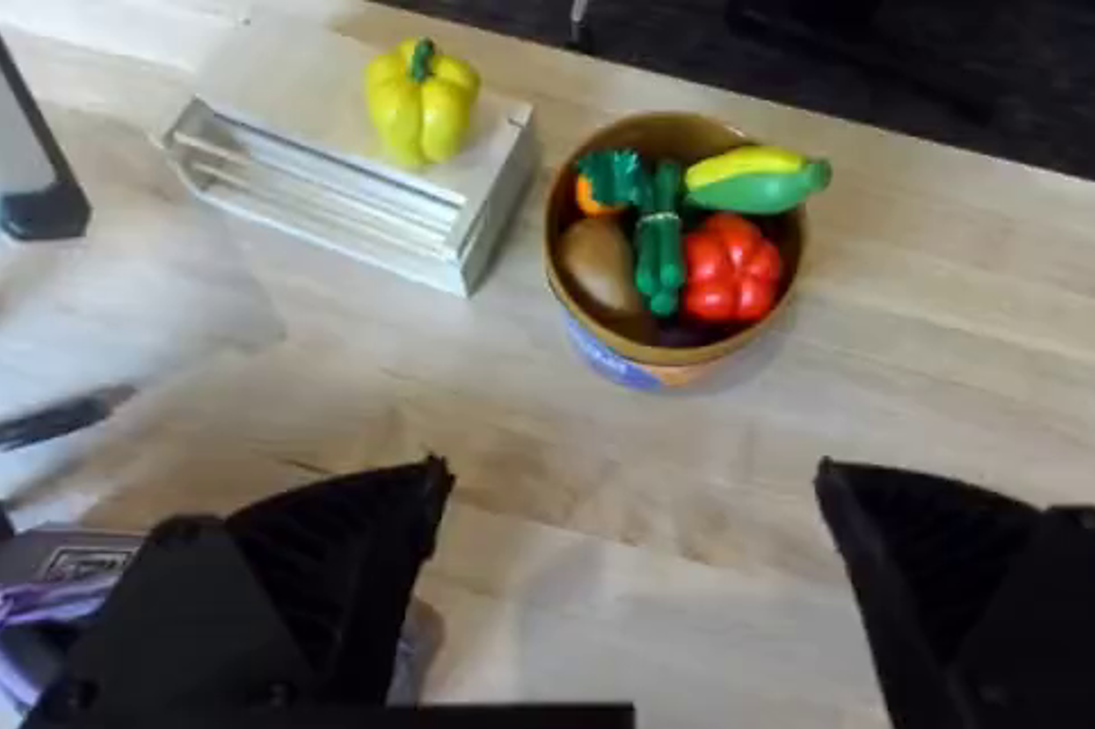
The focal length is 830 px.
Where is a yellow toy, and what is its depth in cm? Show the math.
Location: (420, 80)
Edge pixels: (369, 103), (472, 103)
Size in the image = 472 − 369 = 103 px
Real size ≈ 5.2 cm
Distance from the camera = focal length × real size ÷ size in the image = 830 × 5.2 ÷ 103 = 41.9 cm
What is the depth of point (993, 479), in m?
0.502
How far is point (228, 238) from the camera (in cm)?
51.2
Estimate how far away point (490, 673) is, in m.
0.451
